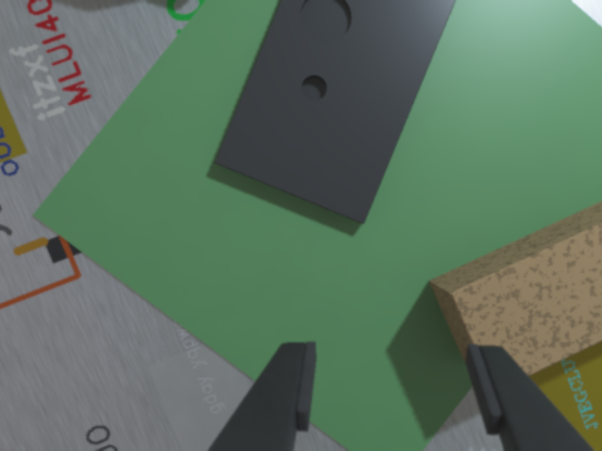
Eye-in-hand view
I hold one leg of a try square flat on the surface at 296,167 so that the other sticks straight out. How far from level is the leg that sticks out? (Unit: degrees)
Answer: roughly 90 degrees
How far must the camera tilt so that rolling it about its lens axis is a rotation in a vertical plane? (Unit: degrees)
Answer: roughly 88 degrees
